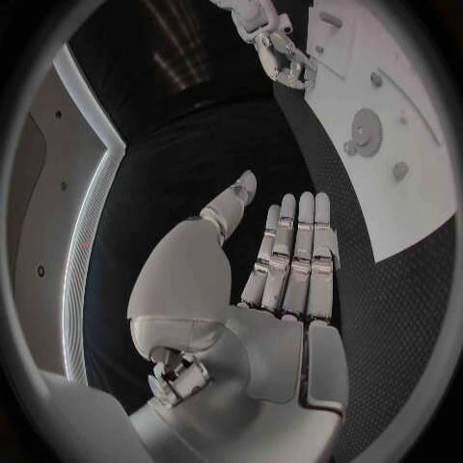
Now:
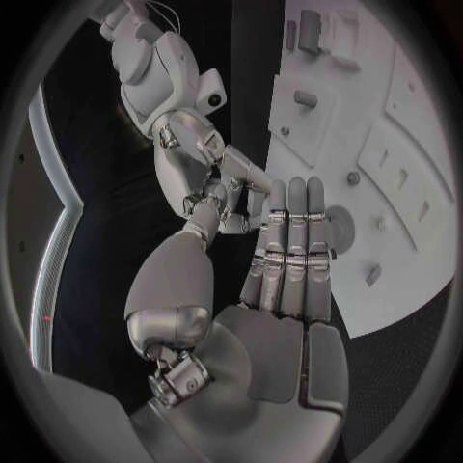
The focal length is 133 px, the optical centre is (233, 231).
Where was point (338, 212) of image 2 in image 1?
[365, 115]
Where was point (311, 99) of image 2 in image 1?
[335, 21]
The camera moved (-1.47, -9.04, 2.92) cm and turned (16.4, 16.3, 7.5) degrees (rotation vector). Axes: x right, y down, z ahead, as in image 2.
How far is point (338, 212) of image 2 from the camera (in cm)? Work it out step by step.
In image 1: (365, 115)
Lens distortion: too large to triangulate
Depth by eye ≈ 15.0 cm
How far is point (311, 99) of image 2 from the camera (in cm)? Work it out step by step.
In image 1: (335, 21)
Lens distortion: too large to triangulate
Depth by eye ≈ 12.3 cm
